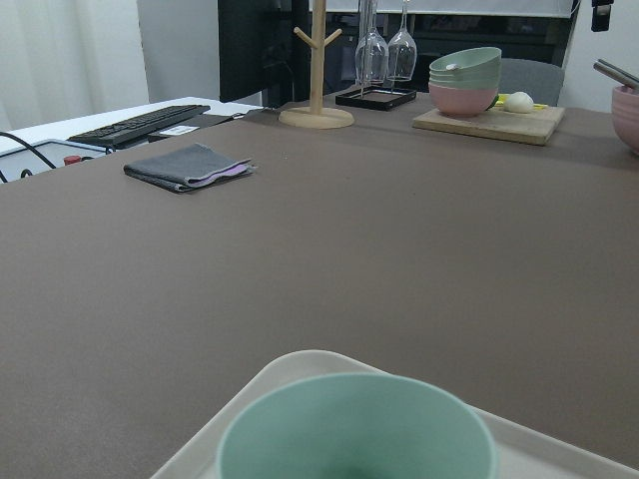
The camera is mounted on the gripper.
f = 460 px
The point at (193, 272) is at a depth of 38.1 cm.
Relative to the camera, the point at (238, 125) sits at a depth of 86.5 cm.
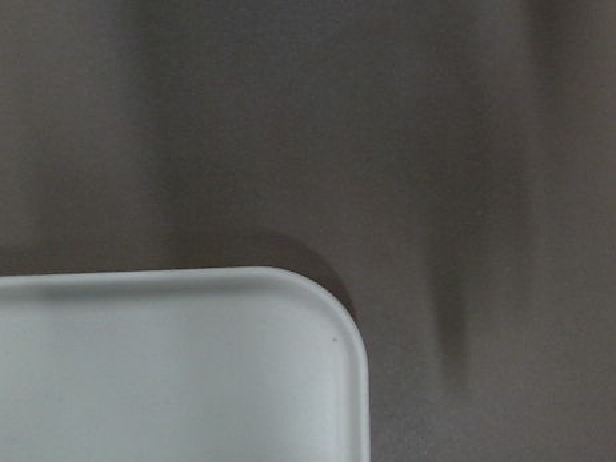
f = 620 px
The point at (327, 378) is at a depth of 20.1 cm.
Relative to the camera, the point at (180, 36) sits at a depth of 19.4 cm.
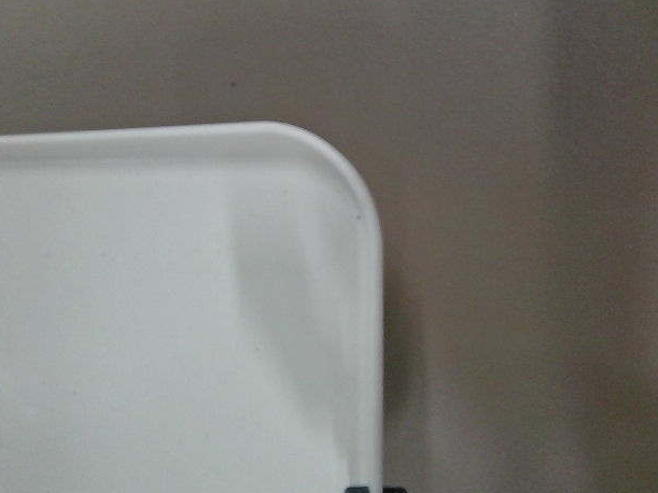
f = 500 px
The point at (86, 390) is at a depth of 19.3 cm.
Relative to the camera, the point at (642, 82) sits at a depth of 20.9 cm.
